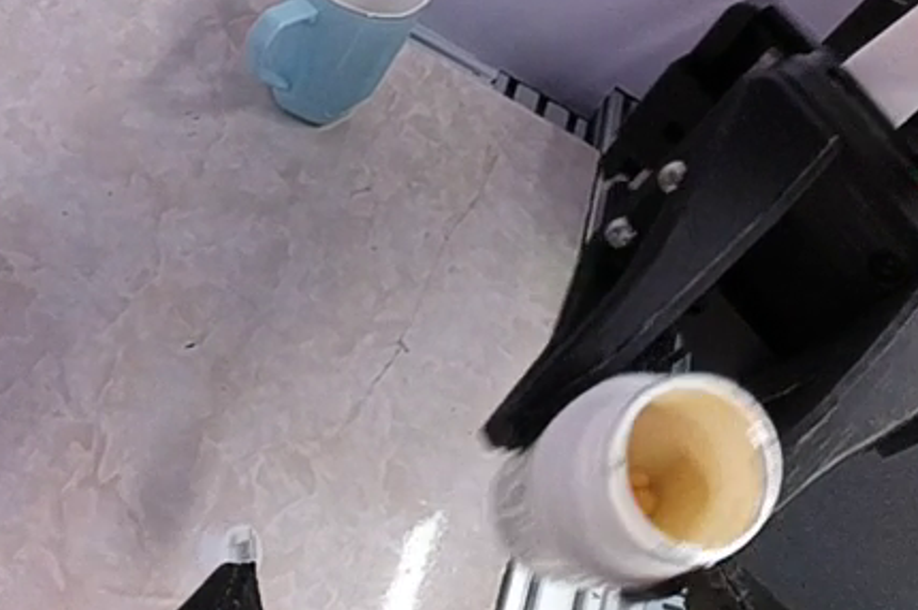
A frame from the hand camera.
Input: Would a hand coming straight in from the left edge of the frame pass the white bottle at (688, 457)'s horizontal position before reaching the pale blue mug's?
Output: No.
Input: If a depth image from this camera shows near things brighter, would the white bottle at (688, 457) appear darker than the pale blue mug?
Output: No.
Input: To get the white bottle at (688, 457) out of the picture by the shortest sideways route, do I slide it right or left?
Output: Right.
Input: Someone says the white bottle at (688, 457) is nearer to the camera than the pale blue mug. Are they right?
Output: Yes.
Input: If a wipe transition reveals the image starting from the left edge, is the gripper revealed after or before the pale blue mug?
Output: After.
